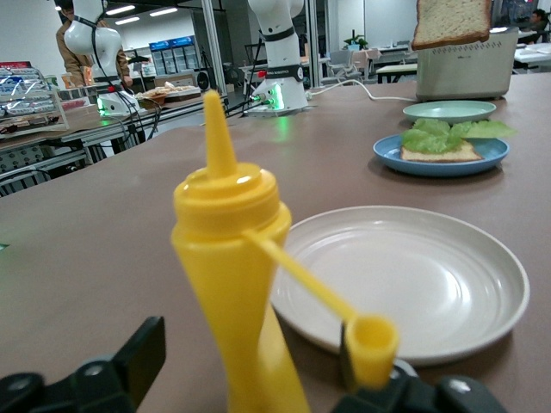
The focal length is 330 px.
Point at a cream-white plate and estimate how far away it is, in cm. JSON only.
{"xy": [417, 267], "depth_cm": 28.9}
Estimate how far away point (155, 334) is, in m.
0.13
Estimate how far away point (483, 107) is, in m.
0.77
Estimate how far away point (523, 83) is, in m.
1.17
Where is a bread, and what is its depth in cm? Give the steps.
Position in the image: (446, 21)
Edge pixels: (417, 24), (490, 24)
Span in the image = 490 - 417 = 73 px
Actual span ≈ 16.9 cm
Distance from the camera = focal length * actual span / span in the image = 330 * 16.9 / 73 = 76.4 cm
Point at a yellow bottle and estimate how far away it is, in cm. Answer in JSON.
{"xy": [226, 200], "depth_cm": 9.9}
